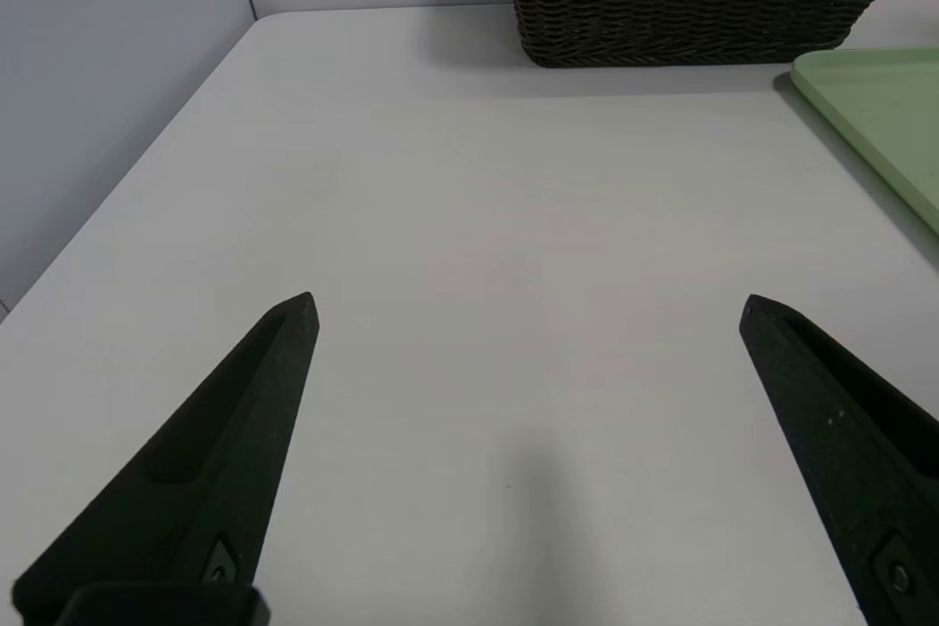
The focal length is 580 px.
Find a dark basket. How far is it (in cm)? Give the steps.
Position in the image: (577, 32)
Opposite edges: (520, 33), (848, 33)
Size in pixels = 848 − 520 = 328 px
Actual size ≈ 23.4 cm
Depth = focal length × actual size / size in pixels = 580 × 23.4 / 328 = 41.4 cm
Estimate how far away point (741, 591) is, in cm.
16.5
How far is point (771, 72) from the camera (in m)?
0.414
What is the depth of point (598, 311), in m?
0.248
